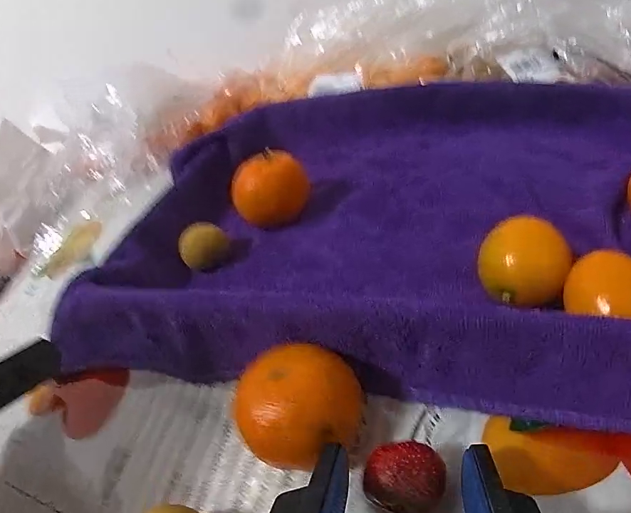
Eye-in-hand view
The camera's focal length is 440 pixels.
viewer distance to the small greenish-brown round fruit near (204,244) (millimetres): 226
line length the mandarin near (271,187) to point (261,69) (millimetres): 292
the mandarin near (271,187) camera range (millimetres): 227
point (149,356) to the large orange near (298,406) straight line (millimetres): 101
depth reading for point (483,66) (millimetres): 289
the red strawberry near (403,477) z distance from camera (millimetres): 103
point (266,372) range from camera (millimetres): 130
